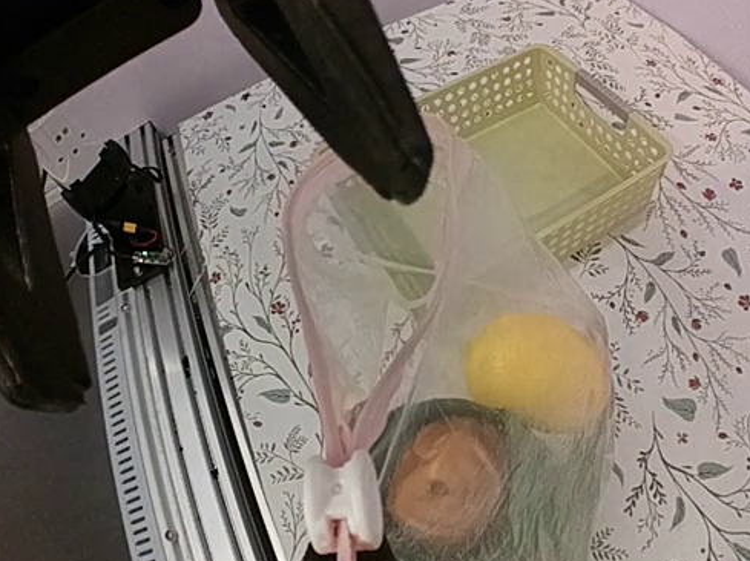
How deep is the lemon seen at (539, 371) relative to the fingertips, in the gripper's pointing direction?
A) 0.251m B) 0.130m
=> B
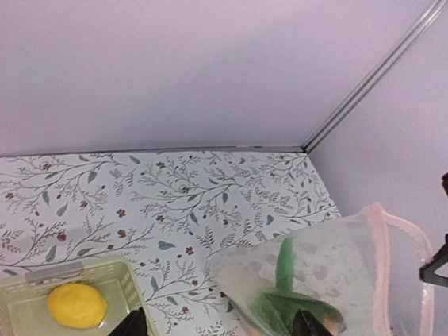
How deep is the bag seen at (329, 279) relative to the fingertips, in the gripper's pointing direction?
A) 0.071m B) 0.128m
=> B
